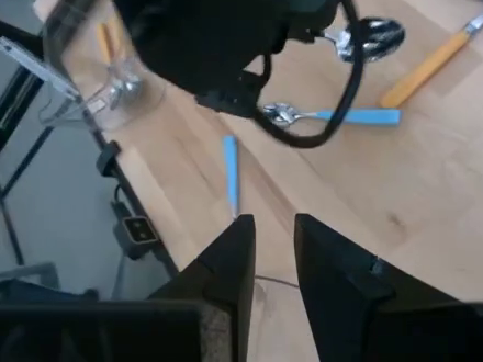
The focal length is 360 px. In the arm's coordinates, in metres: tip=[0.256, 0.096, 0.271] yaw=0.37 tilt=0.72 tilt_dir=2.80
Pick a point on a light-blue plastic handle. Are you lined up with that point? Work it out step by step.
Light-blue plastic handle: at (374, 116)
Spot straight below the gripper: (410, 207)
Offset right in the image ≈ -0.029 m
Offset up in the image ≈ 0.093 m
Image right, in the arm's axes = (cos(yaw), sin(yaw)) = (cos(0.37), sin(0.37)) = (0.932, 0.362)
Image up, in the arm's axes = (-sin(yaw), cos(yaw)) = (-0.362, 0.932)
Move = offset right × image right + offset up × image up = -0.029 × (0.932, 0.362) + 0.093 × (-0.362, 0.932) = (-0.061, 0.076) m
New position = tip + move = (0.256, 0.096) + (-0.061, 0.076) = (0.195, 0.172) m
Distance to move = √((-0.061)² + 0.076²) = 0.097 m
Lined up (within 0.02 m)? 0.097 ≥ 0.02, so no
